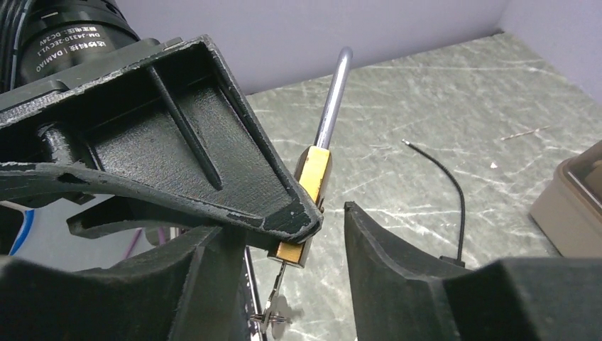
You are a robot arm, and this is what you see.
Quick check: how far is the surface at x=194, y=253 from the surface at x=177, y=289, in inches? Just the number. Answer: 0.6
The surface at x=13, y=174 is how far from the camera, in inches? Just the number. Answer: 3.7
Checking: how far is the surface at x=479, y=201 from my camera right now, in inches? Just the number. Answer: 19.4
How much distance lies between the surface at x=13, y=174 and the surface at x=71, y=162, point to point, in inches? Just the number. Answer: 0.6
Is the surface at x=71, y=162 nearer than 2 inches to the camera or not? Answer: Nope
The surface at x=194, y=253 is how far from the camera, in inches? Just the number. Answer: 3.3
